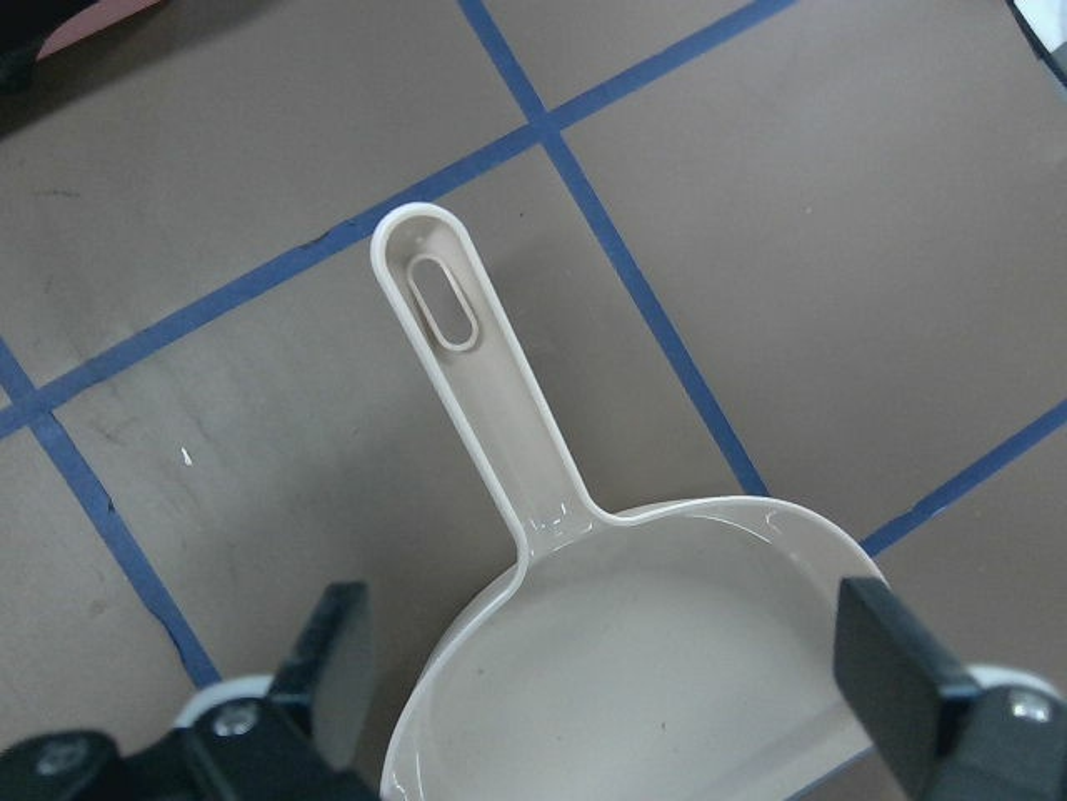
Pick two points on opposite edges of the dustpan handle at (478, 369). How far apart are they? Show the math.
Real size ~ 15.2 cm
Endpoints: (398, 208), (565, 543)
Size in pixels = sqrt((565 - 398)**2 + (543 - 208)**2) = 374 px
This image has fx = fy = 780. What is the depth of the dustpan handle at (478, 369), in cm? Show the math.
Depth = focal length * real size / size in pixels = 780 * 15.2 / 374 = 31.7 cm
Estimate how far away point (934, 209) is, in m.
0.375
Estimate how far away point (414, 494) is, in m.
0.331
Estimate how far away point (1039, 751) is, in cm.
8.8
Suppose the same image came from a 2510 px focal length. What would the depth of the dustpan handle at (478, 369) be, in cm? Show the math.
Depth = focal length * real size / size in pixels = 2510 * 15.2 / 374 = 102.0 cm
